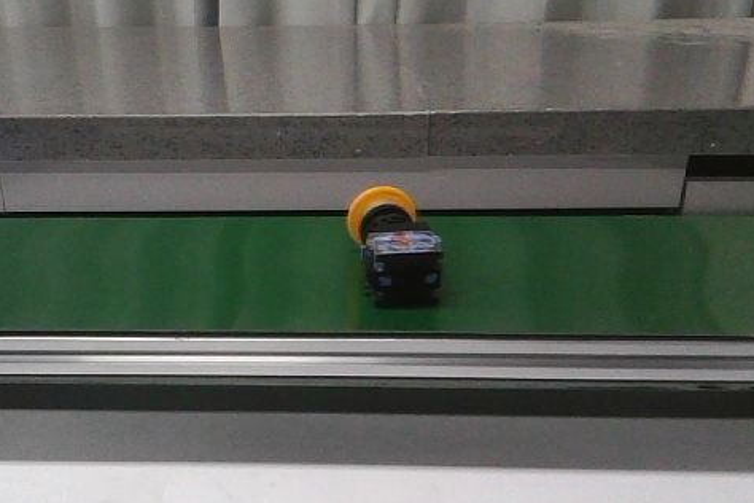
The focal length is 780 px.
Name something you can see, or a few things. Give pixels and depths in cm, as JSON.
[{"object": "grey cabinet front panel", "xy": [498, 190], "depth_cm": 68.0}]
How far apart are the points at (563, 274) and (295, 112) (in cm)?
31.4
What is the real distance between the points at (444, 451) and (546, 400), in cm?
7.6
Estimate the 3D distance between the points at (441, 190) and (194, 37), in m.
0.709
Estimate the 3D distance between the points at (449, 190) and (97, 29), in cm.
81.3
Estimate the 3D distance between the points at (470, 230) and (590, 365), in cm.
13.1
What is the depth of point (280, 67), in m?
1.297
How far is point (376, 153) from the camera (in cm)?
66.9
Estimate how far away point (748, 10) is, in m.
1.183
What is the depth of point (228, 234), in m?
0.468
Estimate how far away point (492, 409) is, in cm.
41.4
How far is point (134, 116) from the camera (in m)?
0.650
